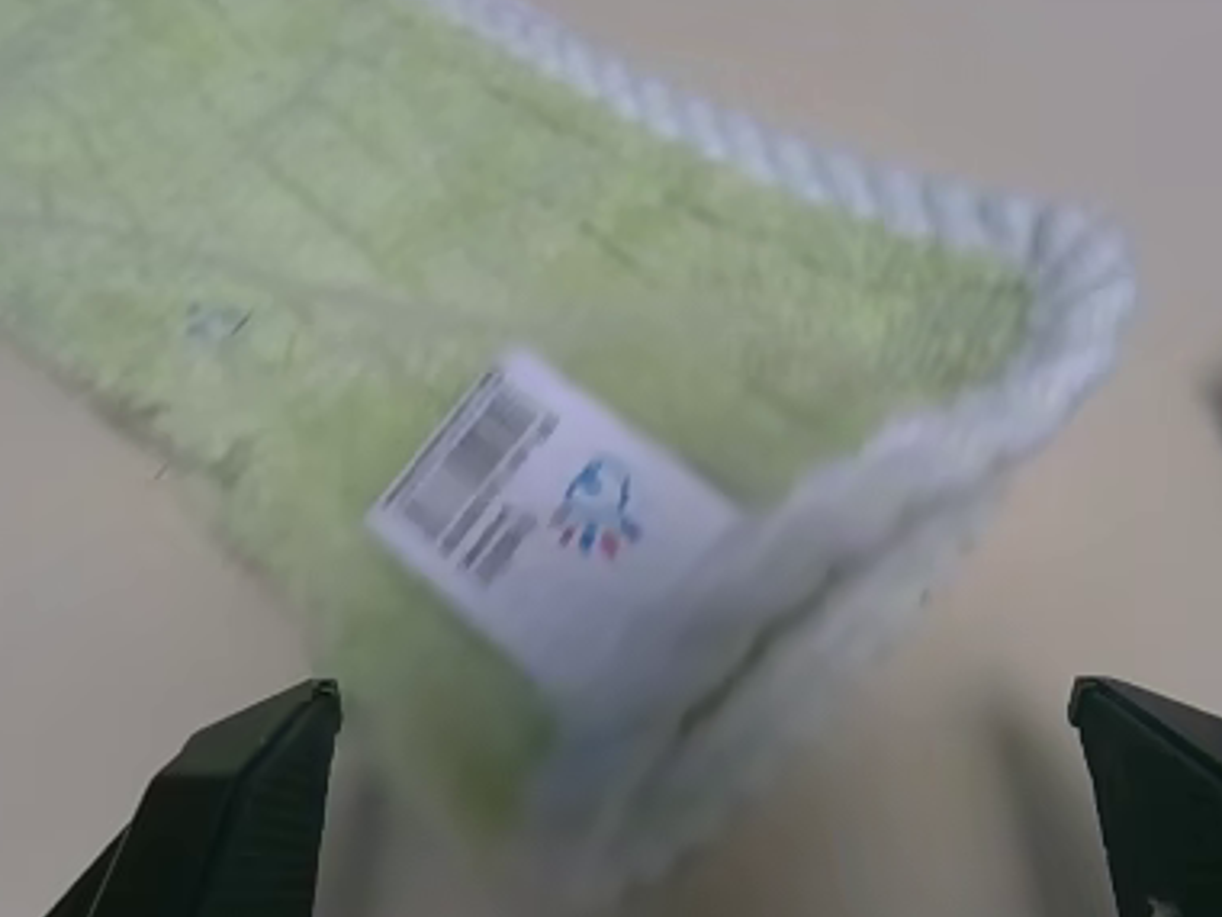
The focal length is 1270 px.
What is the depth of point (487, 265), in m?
0.199
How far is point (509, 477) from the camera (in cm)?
17.7
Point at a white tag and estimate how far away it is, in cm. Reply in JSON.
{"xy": [541, 474], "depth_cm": 17.6}
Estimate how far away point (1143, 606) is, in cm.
16.7
